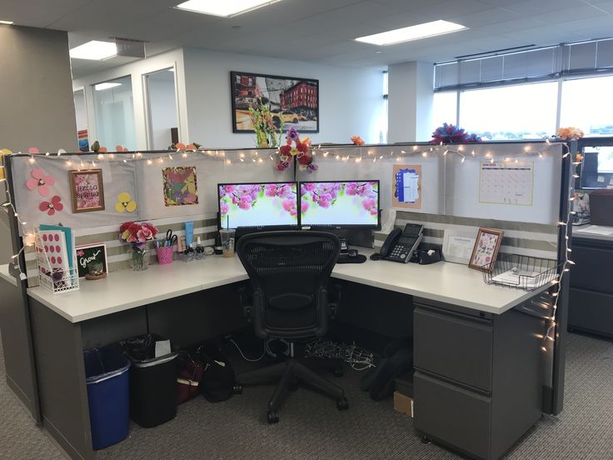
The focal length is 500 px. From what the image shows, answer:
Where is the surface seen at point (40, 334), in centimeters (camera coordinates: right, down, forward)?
(-131, 52, 245)

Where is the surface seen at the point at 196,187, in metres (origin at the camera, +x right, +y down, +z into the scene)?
(-0.71, -0.27, 3.17)

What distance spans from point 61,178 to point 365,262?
5.64 ft

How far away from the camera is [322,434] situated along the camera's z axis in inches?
96.2

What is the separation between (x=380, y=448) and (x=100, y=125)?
815cm

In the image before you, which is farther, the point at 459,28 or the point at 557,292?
the point at 459,28

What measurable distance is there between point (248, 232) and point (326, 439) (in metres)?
1.37

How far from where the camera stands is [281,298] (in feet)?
8.48

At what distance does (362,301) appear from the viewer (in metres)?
3.42

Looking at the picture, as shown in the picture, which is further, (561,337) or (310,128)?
(310,128)

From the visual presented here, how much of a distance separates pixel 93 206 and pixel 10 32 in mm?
3646

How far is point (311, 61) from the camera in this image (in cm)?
798

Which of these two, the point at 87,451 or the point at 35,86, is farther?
the point at 35,86

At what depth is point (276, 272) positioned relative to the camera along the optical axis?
252 cm

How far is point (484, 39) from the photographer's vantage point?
6.72 metres

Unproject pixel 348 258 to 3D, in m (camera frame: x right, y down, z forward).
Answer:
(0.25, 0.17, 2.95)

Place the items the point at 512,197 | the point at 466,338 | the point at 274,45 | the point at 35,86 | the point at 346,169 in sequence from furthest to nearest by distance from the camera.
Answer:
the point at 274,45 > the point at 35,86 > the point at 346,169 > the point at 512,197 > the point at 466,338

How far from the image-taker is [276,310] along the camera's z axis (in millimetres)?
2602

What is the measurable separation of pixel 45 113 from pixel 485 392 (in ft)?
17.2

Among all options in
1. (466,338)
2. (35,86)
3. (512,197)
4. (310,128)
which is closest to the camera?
(466,338)

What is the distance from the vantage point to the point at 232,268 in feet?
9.35

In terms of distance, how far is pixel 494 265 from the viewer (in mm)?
2553

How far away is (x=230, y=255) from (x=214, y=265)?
0.74ft
